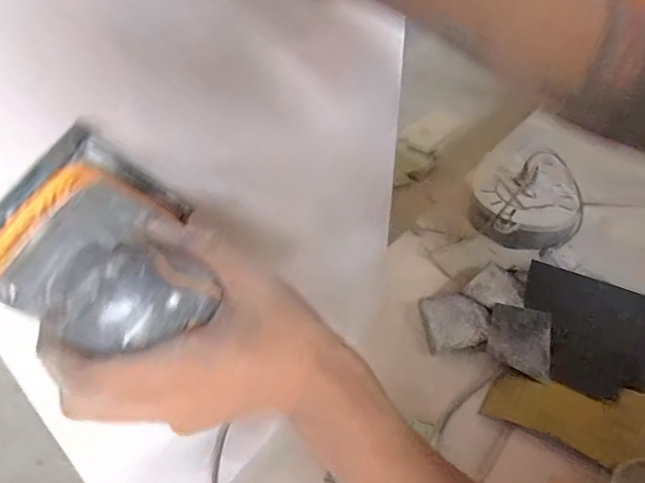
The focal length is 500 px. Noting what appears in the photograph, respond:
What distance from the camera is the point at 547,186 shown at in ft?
3.214

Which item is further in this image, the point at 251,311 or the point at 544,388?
the point at 544,388

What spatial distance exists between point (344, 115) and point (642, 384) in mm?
592

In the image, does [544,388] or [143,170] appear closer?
[143,170]

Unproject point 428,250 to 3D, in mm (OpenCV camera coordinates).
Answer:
(212, 18, 957)

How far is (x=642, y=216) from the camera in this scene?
0.984 m

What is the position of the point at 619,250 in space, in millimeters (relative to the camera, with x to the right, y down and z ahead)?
(638, 20, 985)

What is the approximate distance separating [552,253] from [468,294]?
0.777ft

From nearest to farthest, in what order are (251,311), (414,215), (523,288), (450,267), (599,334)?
(251,311)
(599,334)
(523,288)
(450,267)
(414,215)

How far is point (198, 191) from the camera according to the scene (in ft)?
1.340

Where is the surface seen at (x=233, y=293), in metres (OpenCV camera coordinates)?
(-0.048, 0.029, 0.295)

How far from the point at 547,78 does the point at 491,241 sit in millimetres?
704

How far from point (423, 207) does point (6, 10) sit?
1.093m

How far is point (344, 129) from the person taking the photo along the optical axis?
56.9 cm

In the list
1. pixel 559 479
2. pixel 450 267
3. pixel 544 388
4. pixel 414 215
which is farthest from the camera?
pixel 414 215

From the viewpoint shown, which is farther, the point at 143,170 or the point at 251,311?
the point at 143,170

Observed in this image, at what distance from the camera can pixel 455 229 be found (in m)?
0.999

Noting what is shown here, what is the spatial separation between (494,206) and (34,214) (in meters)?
0.827

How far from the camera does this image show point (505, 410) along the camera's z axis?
670 millimetres

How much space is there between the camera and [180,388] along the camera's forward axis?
265mm

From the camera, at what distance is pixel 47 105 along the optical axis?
0.310 metres

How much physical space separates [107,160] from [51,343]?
0.123 meters

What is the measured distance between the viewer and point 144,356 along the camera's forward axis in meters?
0.262
